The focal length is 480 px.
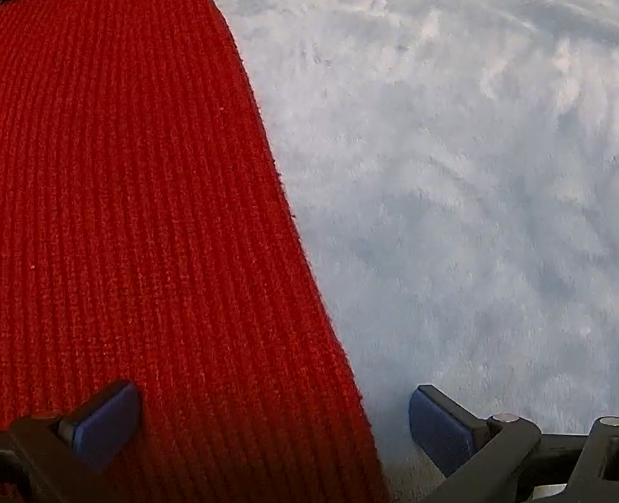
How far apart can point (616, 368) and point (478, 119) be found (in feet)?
0.375

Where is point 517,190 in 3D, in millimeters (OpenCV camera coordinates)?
(82, -25, 178)

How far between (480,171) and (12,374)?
7.51 inches

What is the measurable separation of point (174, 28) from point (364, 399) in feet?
0.629

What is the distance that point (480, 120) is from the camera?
0.634ft

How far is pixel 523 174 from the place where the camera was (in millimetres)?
181

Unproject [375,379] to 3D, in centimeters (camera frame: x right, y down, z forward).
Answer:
(2.1, 4.1, 15.2)

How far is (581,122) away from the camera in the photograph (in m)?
0.191

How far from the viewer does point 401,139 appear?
19.0 centimetres

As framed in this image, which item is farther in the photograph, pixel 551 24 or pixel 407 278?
pixel 551 24

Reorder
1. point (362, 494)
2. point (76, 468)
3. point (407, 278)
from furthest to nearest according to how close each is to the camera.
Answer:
1. point (407, 278)
2. point (362, 494)
3. point (76, 468)

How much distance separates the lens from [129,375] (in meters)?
0.145

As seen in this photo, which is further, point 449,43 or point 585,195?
point 449,43

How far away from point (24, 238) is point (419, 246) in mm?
151

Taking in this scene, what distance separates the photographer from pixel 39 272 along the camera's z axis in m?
0.162

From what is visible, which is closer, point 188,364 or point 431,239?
point 188,364

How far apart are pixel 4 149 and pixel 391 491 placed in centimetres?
21.5

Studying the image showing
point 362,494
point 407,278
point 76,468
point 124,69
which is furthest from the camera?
point 124,69

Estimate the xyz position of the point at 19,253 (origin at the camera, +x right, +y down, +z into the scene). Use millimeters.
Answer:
(-113, 0, 166)

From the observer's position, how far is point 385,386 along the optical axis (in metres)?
0.150

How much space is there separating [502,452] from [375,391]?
7.3cm

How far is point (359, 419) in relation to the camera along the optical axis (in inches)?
5.51

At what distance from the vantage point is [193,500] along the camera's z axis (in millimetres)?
129
